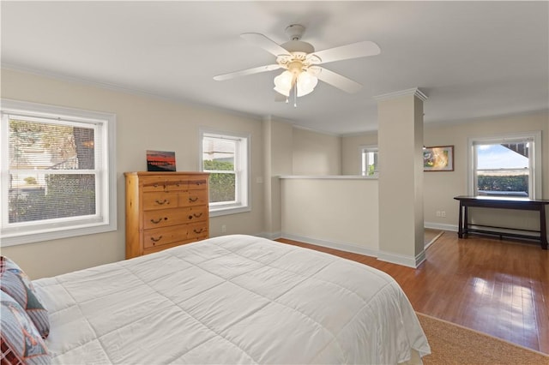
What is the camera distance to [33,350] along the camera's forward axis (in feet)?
2.60

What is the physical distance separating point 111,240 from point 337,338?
318 cm

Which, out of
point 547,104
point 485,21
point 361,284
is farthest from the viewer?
point 547,104

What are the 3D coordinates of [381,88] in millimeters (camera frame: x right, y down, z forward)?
(1386, -1219, 3383)

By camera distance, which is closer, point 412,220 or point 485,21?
point 485,21

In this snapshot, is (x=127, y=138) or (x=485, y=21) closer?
(x=485, y=21)

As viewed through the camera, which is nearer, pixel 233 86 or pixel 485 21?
pixel 485 21

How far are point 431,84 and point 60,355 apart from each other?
13.2 feet

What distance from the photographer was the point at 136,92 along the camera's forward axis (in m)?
3.39

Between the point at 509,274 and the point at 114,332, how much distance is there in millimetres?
4195

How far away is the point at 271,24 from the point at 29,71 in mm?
2573

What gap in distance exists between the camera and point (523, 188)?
5016mm

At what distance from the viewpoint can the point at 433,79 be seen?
307cm

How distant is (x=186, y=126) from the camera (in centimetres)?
395

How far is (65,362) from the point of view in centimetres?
86

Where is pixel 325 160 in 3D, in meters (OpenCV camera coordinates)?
(1.36, -0.58, 6.94)

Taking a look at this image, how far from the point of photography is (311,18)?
72.5 inches

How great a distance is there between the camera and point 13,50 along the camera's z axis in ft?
7.43

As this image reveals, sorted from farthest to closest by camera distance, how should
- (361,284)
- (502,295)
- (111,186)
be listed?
(111,186) → (502,295) → (361,284)

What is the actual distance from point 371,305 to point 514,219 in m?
5.47

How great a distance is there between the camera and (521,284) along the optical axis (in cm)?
295

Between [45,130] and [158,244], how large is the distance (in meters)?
1.74

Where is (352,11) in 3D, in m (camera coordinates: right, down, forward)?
(0.53, -1.16, 1.76)
